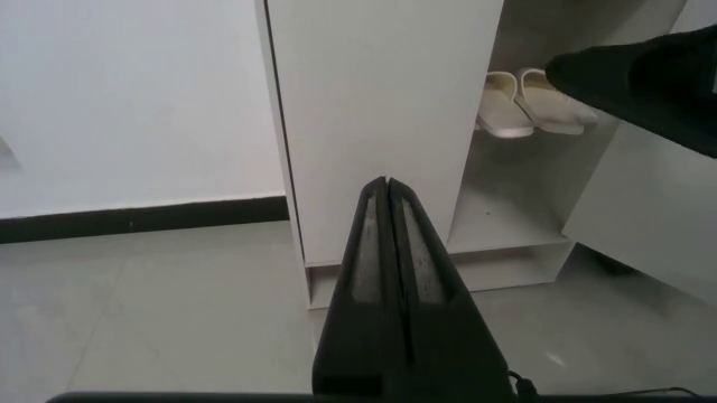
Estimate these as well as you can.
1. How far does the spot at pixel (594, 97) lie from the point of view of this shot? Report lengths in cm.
about 30.0 cm
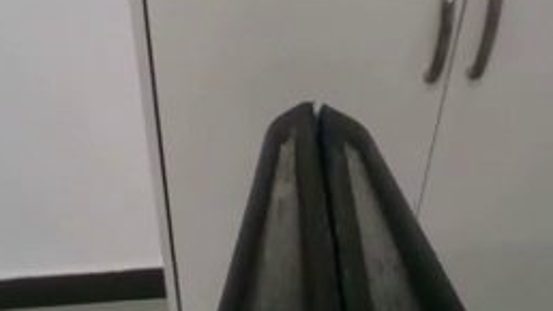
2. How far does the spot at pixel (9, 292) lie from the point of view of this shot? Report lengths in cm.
about 107.9 cm
